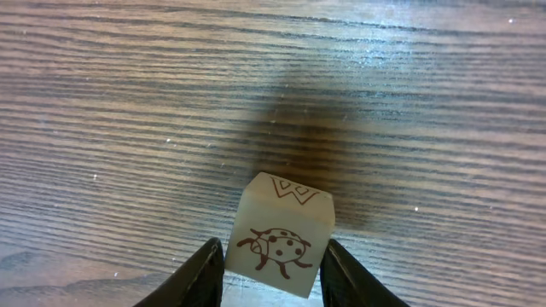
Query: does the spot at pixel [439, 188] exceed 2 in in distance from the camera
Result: Yes.
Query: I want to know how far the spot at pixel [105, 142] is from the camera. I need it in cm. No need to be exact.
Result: 13
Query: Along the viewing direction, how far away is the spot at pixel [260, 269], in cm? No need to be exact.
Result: 9
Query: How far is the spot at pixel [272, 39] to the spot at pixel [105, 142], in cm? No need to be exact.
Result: 9
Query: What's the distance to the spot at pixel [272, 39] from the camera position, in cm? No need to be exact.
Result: 11
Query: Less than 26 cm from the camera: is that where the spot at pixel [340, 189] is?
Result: Yes.
